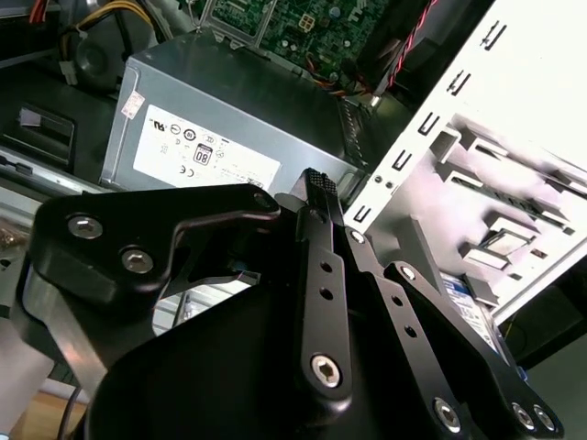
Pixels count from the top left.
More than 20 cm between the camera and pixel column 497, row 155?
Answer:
Yes
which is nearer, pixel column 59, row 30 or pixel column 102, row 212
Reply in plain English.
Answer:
Pretty sure it's pixel column 102, row 212.
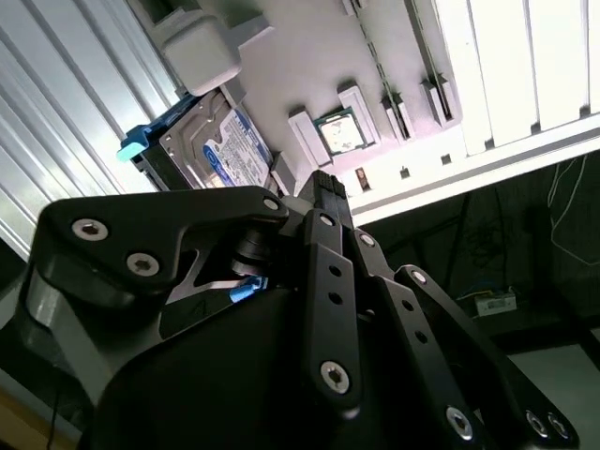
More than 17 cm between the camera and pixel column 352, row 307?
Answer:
No
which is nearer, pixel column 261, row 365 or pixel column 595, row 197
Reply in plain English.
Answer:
Pretty sure it's pixel column 261, row 365.
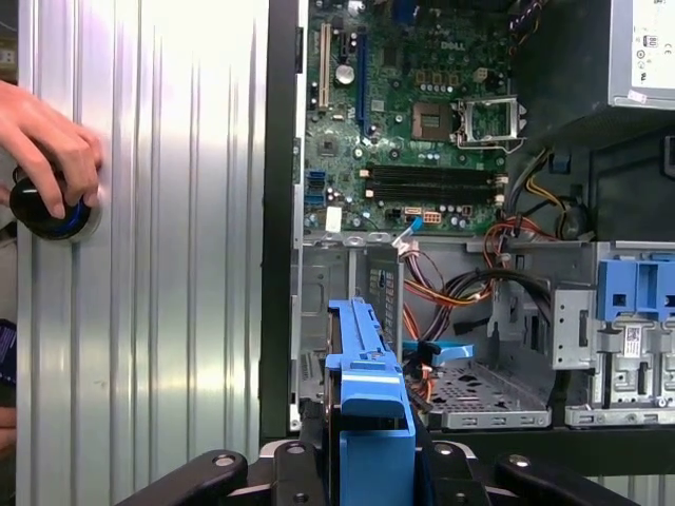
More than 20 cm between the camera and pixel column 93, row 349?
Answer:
Yes
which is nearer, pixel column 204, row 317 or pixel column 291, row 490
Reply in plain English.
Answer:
Pretty sure it's pixel column 291, row 490.
